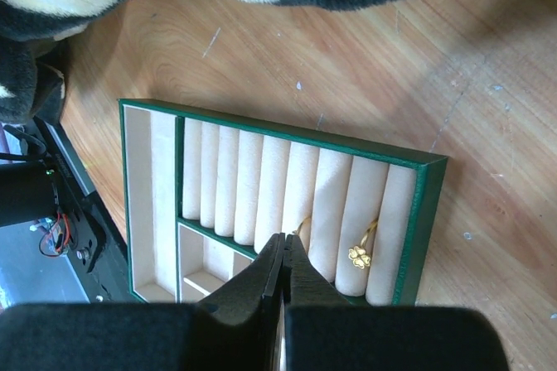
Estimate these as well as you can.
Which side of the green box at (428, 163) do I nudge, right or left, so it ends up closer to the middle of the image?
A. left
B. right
B

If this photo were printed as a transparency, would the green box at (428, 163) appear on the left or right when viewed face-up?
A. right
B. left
A

